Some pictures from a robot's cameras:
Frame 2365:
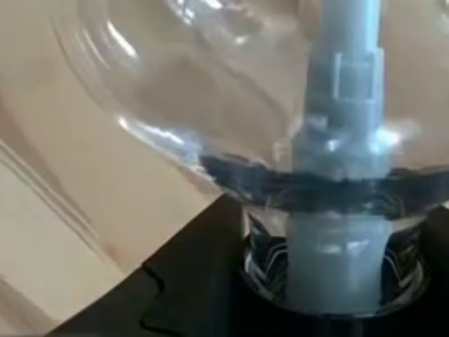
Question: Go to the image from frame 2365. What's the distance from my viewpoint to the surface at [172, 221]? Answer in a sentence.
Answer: The scene depth at the surface at [172, 221] is 27.8cm.

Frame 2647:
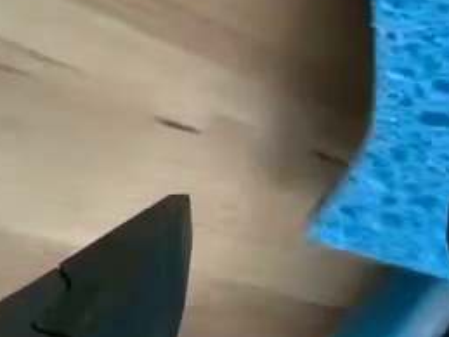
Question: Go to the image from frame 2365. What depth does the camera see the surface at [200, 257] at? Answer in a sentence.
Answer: The surface at [200, 257] sits 7.9cm from the camera.

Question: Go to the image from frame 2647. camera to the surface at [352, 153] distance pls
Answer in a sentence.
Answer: Looking through the camera, the surface at [352, 153] is about 17.3cm away.

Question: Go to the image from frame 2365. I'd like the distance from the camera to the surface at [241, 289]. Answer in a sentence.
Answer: The photo places the surface at [241, 289] at a depth of 8.5cm.

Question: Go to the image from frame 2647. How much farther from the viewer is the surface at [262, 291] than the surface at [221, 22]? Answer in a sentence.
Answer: With the surface at [221, 22] set to zero depth, the surface at [262, 291] sits at 4.7cm.

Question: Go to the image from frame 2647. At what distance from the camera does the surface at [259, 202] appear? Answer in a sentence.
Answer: From where the picture was taken, the surface at [259, 202] is about 17.5cm away.

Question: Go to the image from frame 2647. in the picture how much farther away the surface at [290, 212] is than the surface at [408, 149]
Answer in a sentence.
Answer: The additional distance from the camera to the surface at [290, 212], beyond the surface at [408, 149], is 4.6cm.

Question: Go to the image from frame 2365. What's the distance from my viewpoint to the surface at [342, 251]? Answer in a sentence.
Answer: In camera coordinates, the surface at [342, 251] has a depth of 7.7cm.

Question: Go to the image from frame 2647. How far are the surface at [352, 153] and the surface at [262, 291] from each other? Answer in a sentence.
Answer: The Euclidean distance from the surface at [352, 153] to the surface at [262, 291] measures 5.6cm.

